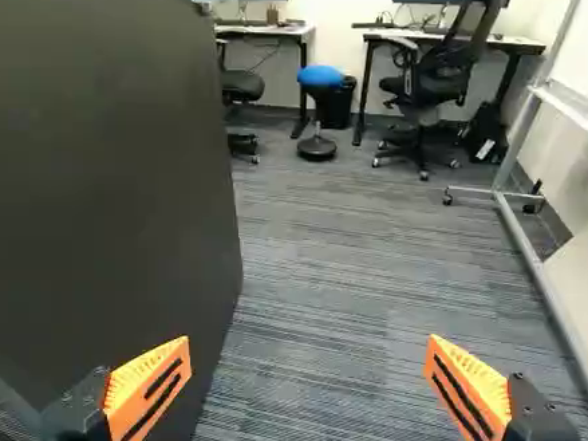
Query: What's the camera's distance to the spot at 350,401?
A: 0.47 metres
B: 0.97 metres
C: 0.11 metres
D: 0.22 metres
Result: B
Query: Is the spot at 260,18 out past 2 metres from the camera?
A: No
B: Yes
Result: B
Query: Is the spot at 91,314 in front of the spot at 146,251, as seen from the camera?
A: No
B: Yes
Result: B
